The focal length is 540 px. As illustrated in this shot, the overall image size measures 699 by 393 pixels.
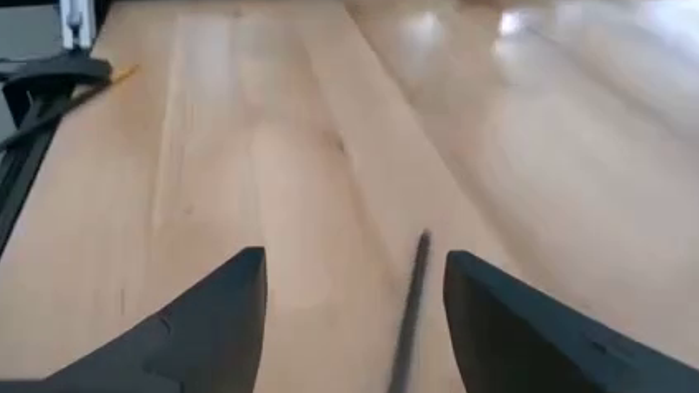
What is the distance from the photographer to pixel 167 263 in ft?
0.660

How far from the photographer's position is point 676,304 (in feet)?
0.645

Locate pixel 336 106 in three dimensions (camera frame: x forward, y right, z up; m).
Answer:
(0.310, -0.008, 0.052)

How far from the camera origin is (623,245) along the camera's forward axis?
0.728ft

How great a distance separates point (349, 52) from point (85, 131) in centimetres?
18.6

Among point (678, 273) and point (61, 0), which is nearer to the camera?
point (678, 273)

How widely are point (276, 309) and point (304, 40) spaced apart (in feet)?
0.850

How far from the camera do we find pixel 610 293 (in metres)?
0.200

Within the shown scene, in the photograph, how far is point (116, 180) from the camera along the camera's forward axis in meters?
0.243

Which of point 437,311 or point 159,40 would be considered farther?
point 159,40

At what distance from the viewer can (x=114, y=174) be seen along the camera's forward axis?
0.810ft

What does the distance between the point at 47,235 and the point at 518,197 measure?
0.203 metres

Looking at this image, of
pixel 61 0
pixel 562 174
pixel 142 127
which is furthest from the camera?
pixel 61 0

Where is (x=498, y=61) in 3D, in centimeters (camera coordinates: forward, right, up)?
(37.1, 10.0, 9.2)

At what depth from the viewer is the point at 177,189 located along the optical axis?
0.789 feet

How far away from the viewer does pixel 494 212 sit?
0.772 feet

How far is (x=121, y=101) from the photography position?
1.009 feet

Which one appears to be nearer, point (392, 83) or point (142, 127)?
point (142, 127)

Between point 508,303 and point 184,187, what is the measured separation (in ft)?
0.617

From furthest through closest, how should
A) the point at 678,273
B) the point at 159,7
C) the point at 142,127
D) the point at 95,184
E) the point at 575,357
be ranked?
the point at 159,7
the point at 142,127
the point at 95,184
the point at 678,273
the point at 575,357

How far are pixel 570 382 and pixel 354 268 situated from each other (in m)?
0.139

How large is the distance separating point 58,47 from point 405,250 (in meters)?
0.335

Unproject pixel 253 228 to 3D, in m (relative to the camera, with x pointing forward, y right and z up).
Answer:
(0.220, -0.040, -0.013)
